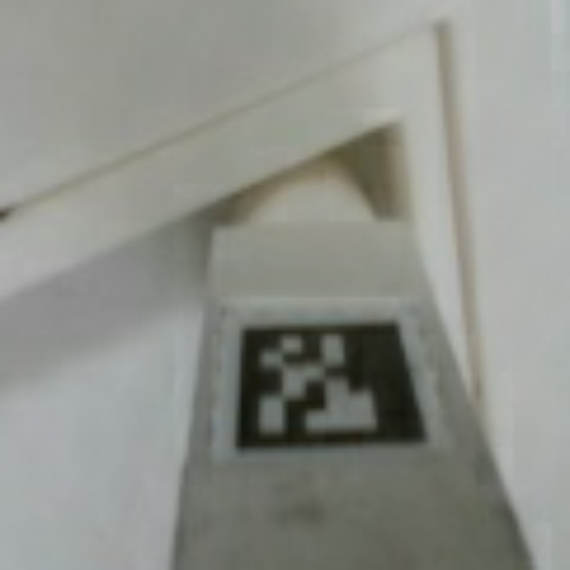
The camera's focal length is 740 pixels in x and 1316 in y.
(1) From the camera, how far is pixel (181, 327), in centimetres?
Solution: 15.1 cm
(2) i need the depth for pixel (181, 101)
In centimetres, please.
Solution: 11.7 cm
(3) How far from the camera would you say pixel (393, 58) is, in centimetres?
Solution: 11.8 cm
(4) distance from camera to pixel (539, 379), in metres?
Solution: 0.126 m
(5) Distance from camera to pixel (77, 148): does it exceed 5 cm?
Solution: Yes
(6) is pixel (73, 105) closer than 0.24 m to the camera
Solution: Yes
